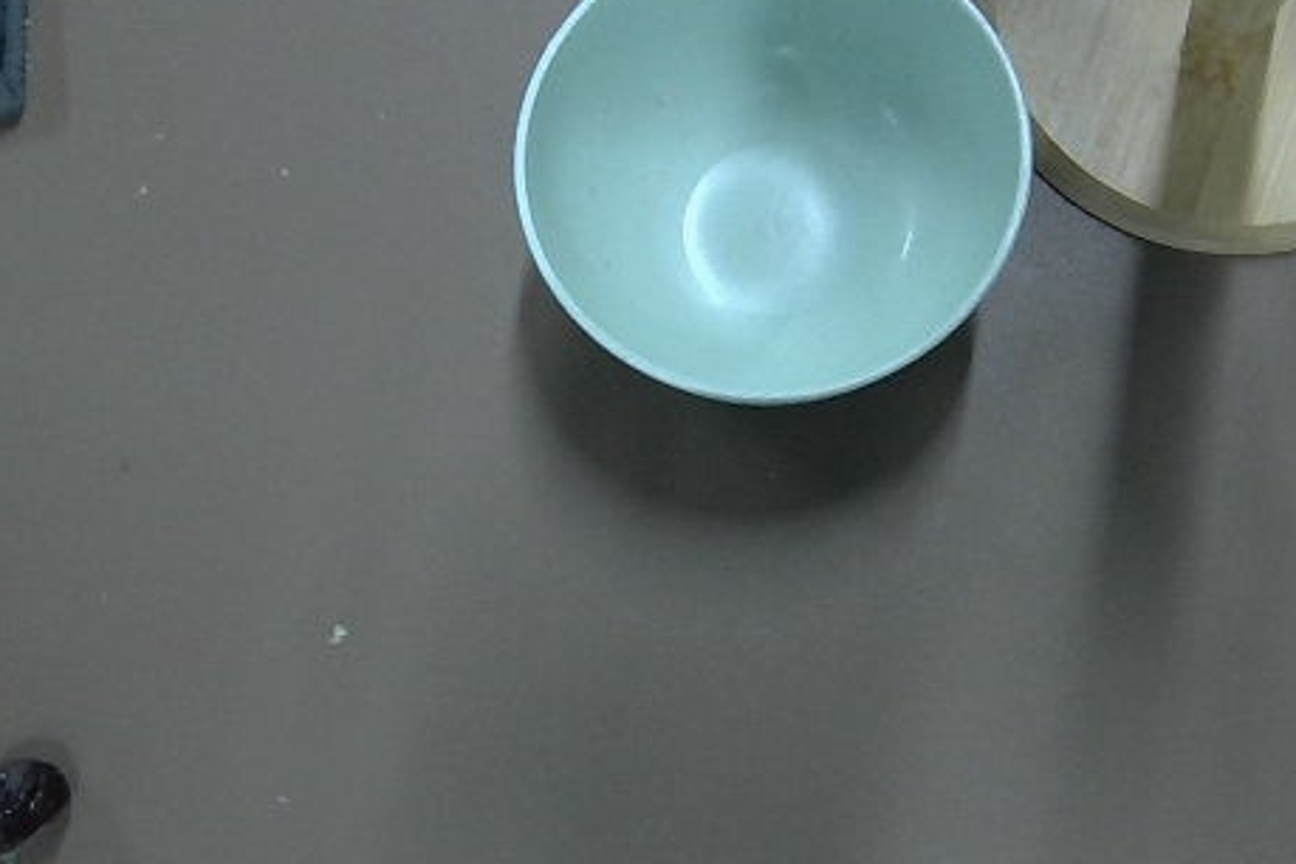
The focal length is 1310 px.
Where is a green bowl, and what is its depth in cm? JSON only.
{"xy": [775, 131], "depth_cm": 38.6}
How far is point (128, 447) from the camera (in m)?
0.396
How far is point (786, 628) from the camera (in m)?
0.370
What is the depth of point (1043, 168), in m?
0.385
